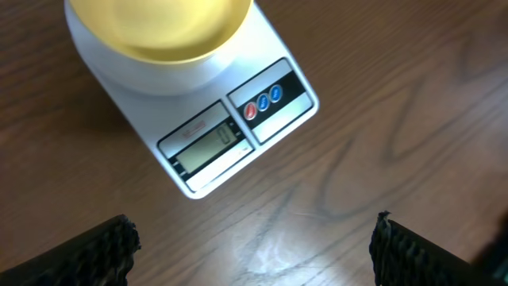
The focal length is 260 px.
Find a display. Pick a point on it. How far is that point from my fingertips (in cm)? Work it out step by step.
Where the fingertips would meet: at (253, 234), depth ≈ 9.5 cm
Display: at (207, 147), depth ≈ 22.5 cm
Forward = object depth − fingertip depth = 22.5 − 9.5 = 13.0 cm
Right of the fingertips ≈ -4.1 cm
Down from the fingertips ≈ -3.0 cm
Straight-line distance = √(forward² + right² + down²) = √(13.0² + (-4.1)² + (-3.0)²) = 14.0 cm
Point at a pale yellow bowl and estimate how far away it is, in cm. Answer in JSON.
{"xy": [168, 32], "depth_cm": 20.1}
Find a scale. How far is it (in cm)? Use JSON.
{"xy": [207, 129], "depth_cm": 22.4}
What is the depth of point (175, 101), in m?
0.218
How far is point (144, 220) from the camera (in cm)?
23.0
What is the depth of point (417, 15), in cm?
29.5
